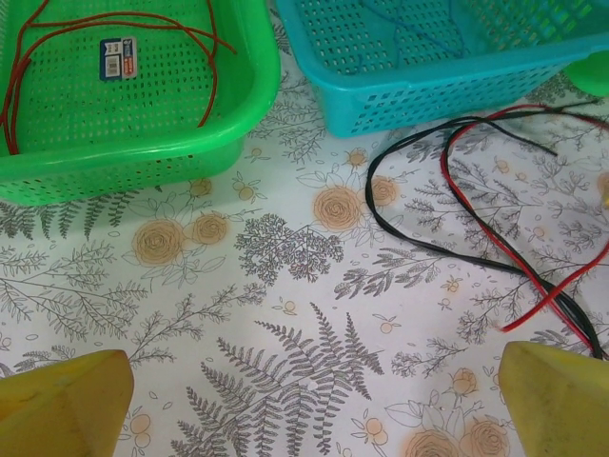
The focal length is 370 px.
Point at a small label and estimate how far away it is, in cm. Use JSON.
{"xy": [117, 51], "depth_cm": 36.2}
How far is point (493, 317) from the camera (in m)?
0.283
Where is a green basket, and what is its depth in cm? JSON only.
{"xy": [74, 161], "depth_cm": 21.0}
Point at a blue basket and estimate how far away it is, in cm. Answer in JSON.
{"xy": [415, 47], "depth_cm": 39.2}
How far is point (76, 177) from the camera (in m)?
0.254
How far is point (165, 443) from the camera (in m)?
0.240
